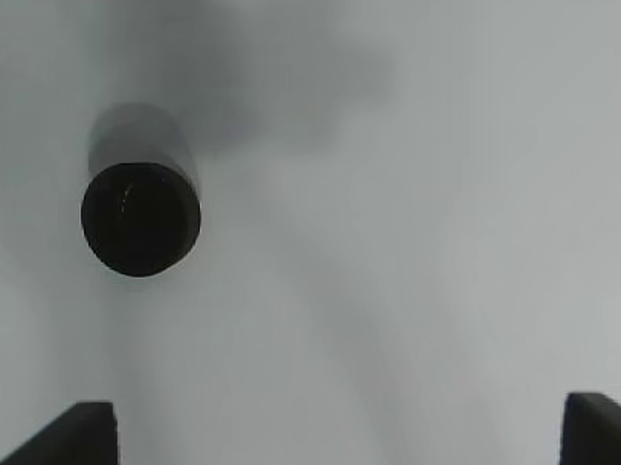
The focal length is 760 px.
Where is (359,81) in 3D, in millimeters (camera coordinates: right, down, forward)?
(21, -66, 334)

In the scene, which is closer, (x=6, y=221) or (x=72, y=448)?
(x=72, y=448)

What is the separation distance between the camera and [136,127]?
35.5cm

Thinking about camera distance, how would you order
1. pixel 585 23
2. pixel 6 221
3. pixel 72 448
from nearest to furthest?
pixel 72 448
pixel 585 23
pixel 6 221

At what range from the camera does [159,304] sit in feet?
1.215

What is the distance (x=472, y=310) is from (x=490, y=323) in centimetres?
1.0

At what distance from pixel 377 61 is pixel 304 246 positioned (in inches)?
3.50

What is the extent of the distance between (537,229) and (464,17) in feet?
0.315

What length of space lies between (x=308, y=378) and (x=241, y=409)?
38 millimetres

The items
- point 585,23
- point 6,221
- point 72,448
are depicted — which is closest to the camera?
point 72,448

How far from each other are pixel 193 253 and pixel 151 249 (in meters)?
0.025

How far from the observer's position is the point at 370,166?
0.340 metres

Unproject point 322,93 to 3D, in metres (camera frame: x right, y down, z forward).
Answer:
(0.005, -0.061, 0.338)

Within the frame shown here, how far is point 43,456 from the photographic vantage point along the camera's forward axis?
96 millimetres

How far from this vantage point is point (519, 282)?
0.339 metres

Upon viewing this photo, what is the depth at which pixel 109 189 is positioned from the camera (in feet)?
1.109

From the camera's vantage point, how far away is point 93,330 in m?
0.379

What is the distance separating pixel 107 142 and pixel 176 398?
0.129m

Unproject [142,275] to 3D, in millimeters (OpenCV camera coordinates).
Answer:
(-74, 19, 340)

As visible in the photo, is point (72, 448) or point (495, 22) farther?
point (495, 22)

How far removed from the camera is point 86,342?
381mm

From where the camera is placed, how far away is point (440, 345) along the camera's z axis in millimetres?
350
